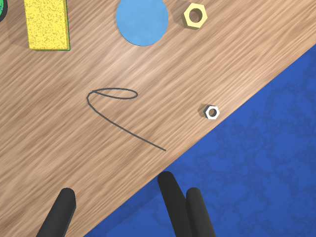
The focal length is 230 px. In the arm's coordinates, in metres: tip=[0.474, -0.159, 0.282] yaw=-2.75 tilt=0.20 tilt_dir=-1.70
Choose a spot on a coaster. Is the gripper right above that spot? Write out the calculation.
Coaster: at (142, 20)
Going straight down, the gripper lands at: (125, 120)
Offset right in the picture ≈ 0.033 m
Offset up in the picture ≈ 0.183 m
Picture right, in the arm's axes = (cos(yaw), sin(yaw)) = (cos(-2.75), sin(-2.75)) = (-0.924, -0.382)
Picture up, in the arm's axes = (-sin(yaw), cos(yaw)) = (0.382, -0.924)
Move = offset right · picture right + offset up · picture up = 0.033 · (-0.924, -0.382) + 0.183 · (0.382, -0.924) = (0.039, -0.182) m
Goal = tip + move = (0.474, -0.159) + (0.039, -0.182) = (0.513, -0.341) m
Length of the move = √(0.039² + (-0.182)²) = 0.186 m
Lined up (within 0.02 m)? 0.186 ≥ 0.02, so no
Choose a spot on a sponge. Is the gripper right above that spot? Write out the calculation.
Sponge: at (47, 25)
Going straight down, the gripper lands at: (125, 120)
Offset right in the picture ≈ -0.124 m
Offset up in the picture ≈ 0.167 m
Picture right, in the arm's axes = (cos(yaw), sin(yaw)) = (cos(-2.75), sin(-2.75)) = (-0.924, -0.382)
Picture up, in the arm's axes = (-sin(yaw), cos(yaw)) = (0.382, -0.924)
Move = offset right · picture right + offset up · picture up = -0.124 · (-0.924, -0.382) + 0.167 · (0.382, -0.924) = (0.178, -0.107) m
Goal = tip + move = (0.474, -0.159) + (0.178, -0.107) = (0.652, -0.266) m
Length of the move = √(0.178² + (-0.107)²) = 0.208 m
Lined up (within 0.02 m)? 0.208 ≥ 0.02, so no
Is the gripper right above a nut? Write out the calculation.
Nut: at (214, 115)
Going straight down, the gripper lands at: (125, 120)
Offset right in the picture ≈ 0.177 m
Offset up in the picture ≈ 0.008 m
Picture right, in the arm's axes = (cos(yaw), sin(yaw)) = (cos(-2.75), sin(-2.75)) = (-0.924, -0.382)
Picture up, in the arm's axes = (-sin(yaw), cos(yaw)) = (0.382, -0.924)
Move = offset right · picture right + offset up · picture up = 0.177 · (-0.924, -0.382) + 0.008 · (0.382, -0.924) = (-0.160, -0.075) m
Goal = tip + move = (0.474, -0.159) + (-0.160, -0.075) = (0.314, -0.234) m
Length of the move = √((-0.160)² + (-0.075)²) = 0.177 m
Lined up (within 0.02 m)? 0.177 ≥ 0.02, so no
